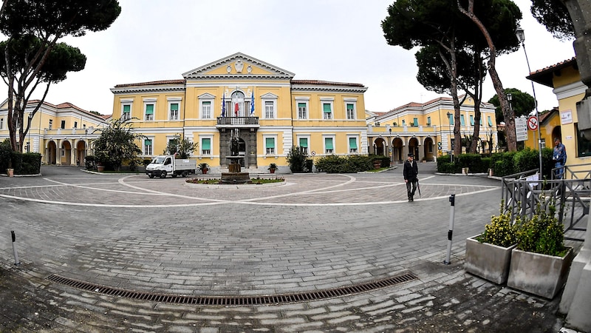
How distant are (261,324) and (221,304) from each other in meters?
0.65

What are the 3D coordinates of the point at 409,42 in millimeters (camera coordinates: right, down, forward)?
(9859, -10689, 23781)

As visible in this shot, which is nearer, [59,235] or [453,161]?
[59,235]

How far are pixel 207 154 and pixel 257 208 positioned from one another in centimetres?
2495

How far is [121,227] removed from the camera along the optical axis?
655cm

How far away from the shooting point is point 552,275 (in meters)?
3.04

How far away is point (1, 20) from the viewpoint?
65.8 ft

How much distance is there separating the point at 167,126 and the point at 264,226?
30390mm

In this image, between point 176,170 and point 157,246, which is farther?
point 176,170

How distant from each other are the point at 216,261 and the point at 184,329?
177 centimetres

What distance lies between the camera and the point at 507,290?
3.31m

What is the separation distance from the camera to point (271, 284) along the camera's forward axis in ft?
12.0

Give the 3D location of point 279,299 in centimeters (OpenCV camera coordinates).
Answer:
(-19, 157, 327)

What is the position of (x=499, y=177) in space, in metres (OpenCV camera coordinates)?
(11.98, 0.63, 16.14)

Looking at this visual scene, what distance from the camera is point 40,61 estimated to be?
22094 millimetres

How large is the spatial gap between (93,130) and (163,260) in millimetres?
44561

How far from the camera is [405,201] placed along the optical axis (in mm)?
9867

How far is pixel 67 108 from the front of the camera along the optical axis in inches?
1764

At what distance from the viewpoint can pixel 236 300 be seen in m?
3.24

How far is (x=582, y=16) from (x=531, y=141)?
29257 millimetres

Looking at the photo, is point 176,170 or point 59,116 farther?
point 59,116

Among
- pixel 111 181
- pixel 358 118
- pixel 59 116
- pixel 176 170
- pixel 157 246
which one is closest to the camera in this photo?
pixel 157 246

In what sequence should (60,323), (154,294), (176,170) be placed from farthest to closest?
(176,170) → (154,294) → (60,323)
